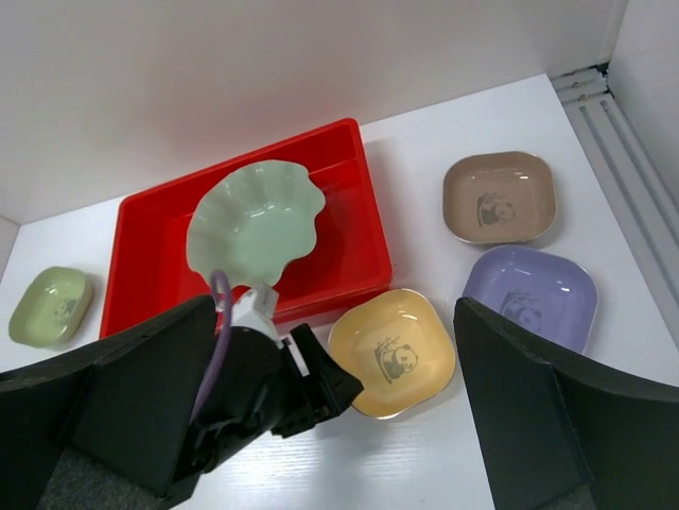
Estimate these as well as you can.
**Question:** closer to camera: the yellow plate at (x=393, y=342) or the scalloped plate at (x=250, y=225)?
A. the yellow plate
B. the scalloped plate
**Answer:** A.

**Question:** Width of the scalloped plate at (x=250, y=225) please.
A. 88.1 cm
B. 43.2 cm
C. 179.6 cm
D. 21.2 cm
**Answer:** D.

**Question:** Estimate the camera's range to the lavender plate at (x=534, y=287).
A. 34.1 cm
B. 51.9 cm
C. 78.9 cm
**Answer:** B.

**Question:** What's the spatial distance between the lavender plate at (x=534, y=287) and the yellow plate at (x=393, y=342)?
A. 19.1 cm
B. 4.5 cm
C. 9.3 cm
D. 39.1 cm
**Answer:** A.

